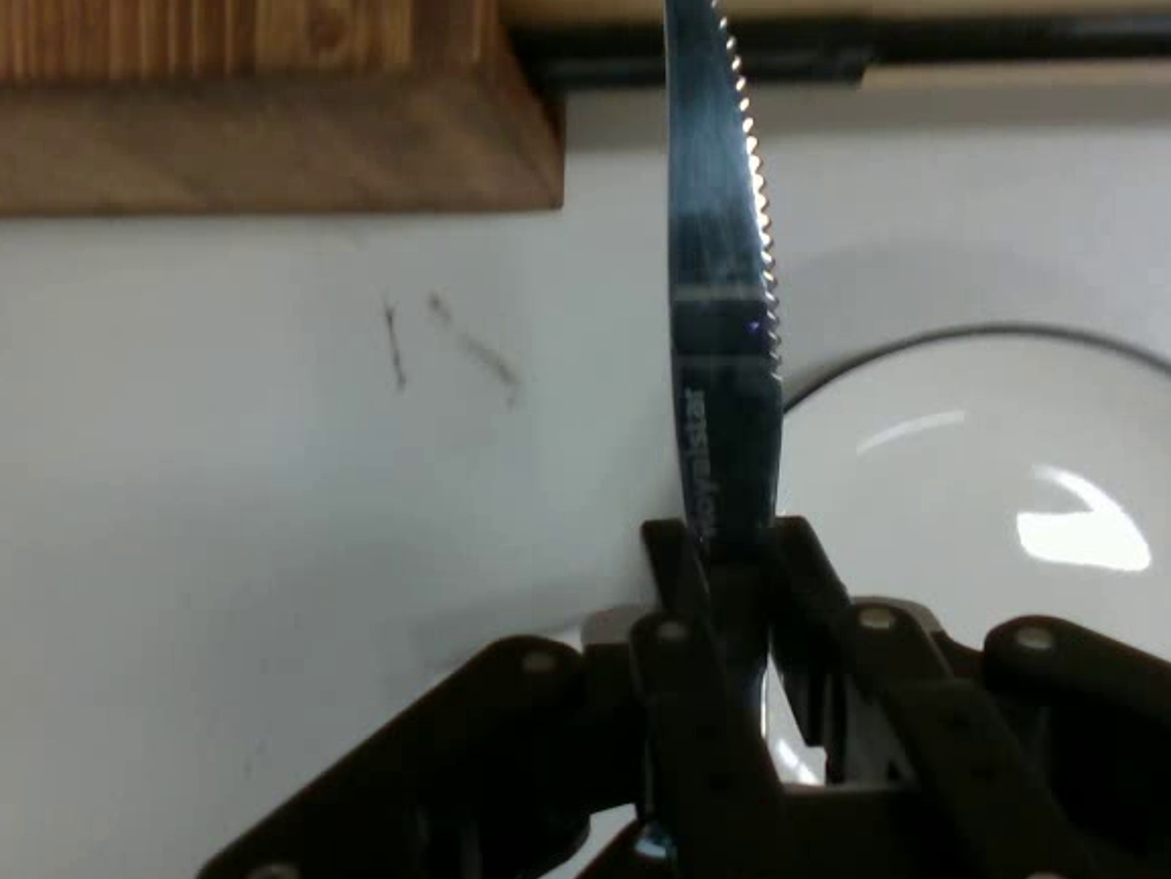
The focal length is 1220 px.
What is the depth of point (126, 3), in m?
0.268
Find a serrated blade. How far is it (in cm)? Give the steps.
Position in the image: (719, 242)
Edges: (670, 261), (769, 256)
Apparent size = sqrt((769 - 670)**2 + (261 - 256)**2) = 99 px
Actual size ~ 1.4 cm
Distance = focal length * actual size / apparent size = 1220 * 1.4 / 99 = 17.3 cm
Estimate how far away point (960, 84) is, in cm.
37.3
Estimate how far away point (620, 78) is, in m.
0.313
